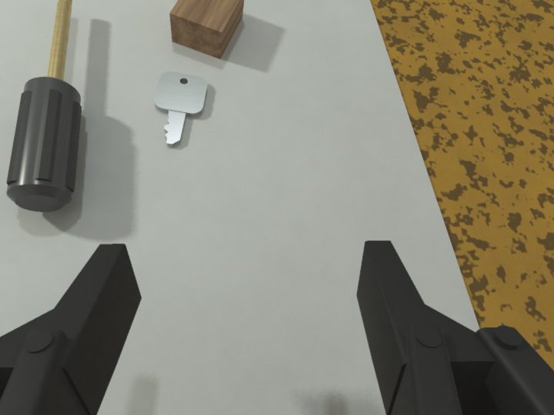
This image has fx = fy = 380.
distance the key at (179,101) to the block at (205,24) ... 0.043 m
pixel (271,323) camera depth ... 0.158 m
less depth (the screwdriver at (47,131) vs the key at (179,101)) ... the screwdriver
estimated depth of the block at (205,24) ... 0.195 m
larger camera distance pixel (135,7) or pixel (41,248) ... pixel (135,7)
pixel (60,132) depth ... 0.155 m
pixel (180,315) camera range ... 0.153 m
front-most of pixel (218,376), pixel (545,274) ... pixel (218,376)
